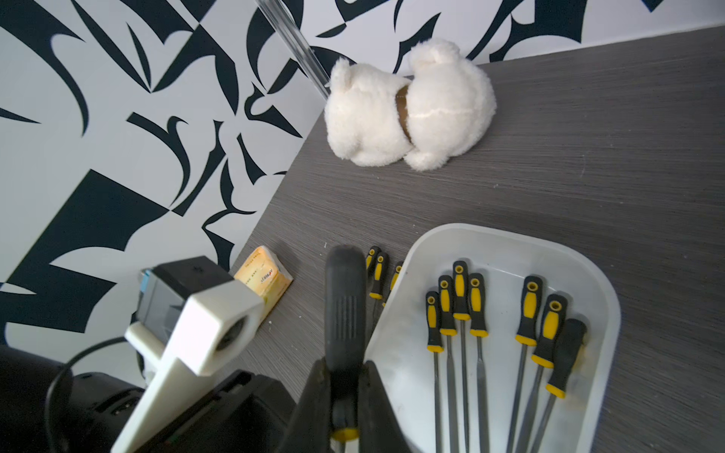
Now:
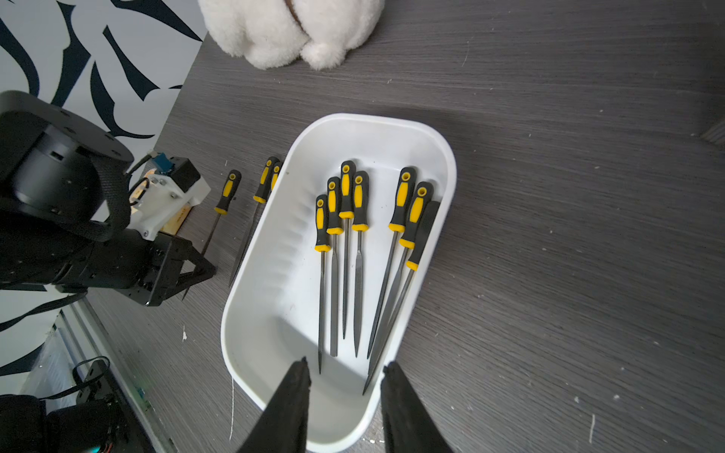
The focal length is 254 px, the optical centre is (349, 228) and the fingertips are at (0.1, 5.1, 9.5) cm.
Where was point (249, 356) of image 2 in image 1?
out of view
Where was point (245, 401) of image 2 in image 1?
out of view
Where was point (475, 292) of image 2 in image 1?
[645, 439]
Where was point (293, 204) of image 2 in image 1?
[407, 301]
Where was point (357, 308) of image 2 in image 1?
[482, 428]
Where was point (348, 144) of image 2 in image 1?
[465, 248]
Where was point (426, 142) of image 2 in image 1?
[564, 260]
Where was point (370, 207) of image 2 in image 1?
[487, 311]
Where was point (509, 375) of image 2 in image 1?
out of view
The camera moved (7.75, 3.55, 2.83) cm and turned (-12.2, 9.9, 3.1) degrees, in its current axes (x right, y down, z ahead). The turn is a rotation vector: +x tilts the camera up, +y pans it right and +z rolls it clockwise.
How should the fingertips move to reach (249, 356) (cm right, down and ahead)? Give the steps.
Same point in image 1: out of view, so can't triangulate
Depth ≈ 24.4 cm
Right of the camera ≈ -9.5 cm
Down from the camera ≈ 11.4 cm
Offset = (right, down, depth) - fingertips = (-9.5, 11.4, 24.4) - (0.1, 5.1, 9.5) = (-9.6, 6.3, 14.9) cm
Between the fingers? no
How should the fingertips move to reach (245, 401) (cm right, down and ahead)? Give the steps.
Same point in image 1: out of view, so can't triangulate
Depth ≈ 29.3 cm
Right of the camera ≈ -11.9 cm
Down from the camera ≈ 18.6 cm
Offset = (right, down, depth) - fingertips = (-11.9, 18.6, 29.3) - (0.1, 5.1, 9.5) = (-12.0, 13.5, 19.8) cm
Between the fingers? no
